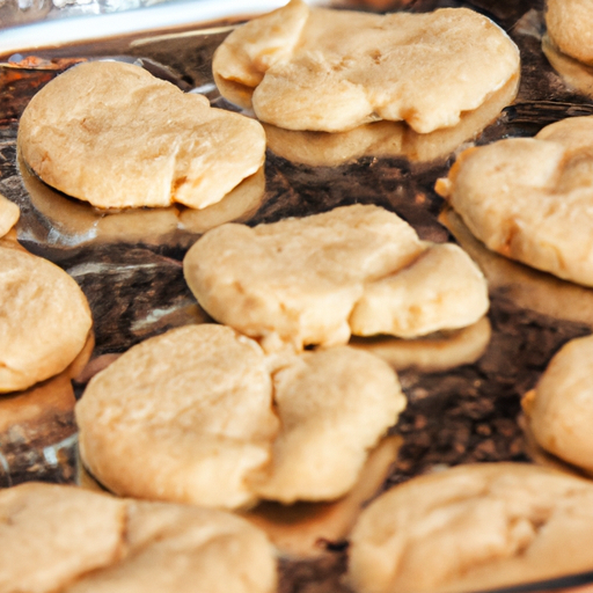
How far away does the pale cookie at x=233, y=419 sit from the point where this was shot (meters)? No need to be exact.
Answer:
Measured from the camera, the pale cookie at x=233, y=419 is 0.28 m away.
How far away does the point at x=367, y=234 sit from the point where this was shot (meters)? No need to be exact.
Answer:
Measured from the camera, the point at x=367, y=234 is 0.32 m away.
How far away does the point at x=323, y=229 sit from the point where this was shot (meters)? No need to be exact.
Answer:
Measured from the camera, the point at x=323, y=229 is 0.32 m away.
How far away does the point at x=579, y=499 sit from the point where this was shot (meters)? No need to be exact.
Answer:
Measured from the camera, the point at x=579, y=499 is 0.25 m away.
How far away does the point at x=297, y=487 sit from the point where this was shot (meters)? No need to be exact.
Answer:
Measured from the camera, the point at x=297, y=487 is 0.27 m away.
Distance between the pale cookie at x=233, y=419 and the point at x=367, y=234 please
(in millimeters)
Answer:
The distance from the pale cookie at x=233, y=419 to the point at x=367, y=234 is 68 mm.
